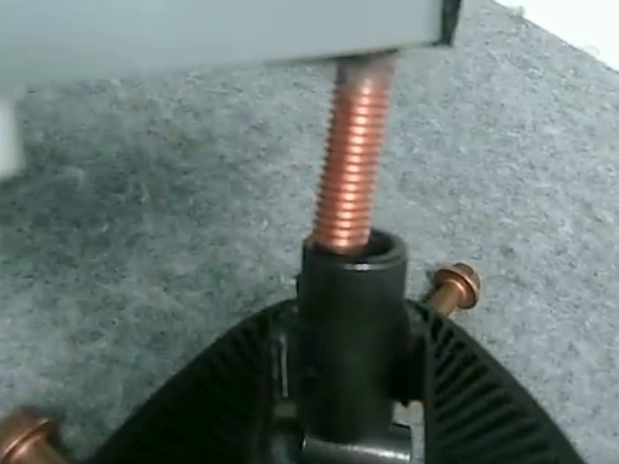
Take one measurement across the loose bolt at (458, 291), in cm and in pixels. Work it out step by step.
True size ≈ 2.1 cm
Opposite edges: (431, 282), (479, 298)
Apparent size = sqrt((479 - 431)^2 + (298 - 282)^2) = 51 px
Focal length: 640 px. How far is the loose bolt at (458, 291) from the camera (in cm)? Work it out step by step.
Depth = focal length * true size / apparent size = 640 * 2.1 / 51 = 26.4 cm
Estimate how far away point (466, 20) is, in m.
0.461
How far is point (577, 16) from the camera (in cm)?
46.2
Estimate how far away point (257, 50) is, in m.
0.067
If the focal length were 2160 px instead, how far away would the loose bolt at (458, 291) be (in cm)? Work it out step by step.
Depth = focal length * true size / apparent size = 2160 * 2.1 / 51 = 88.9 cm
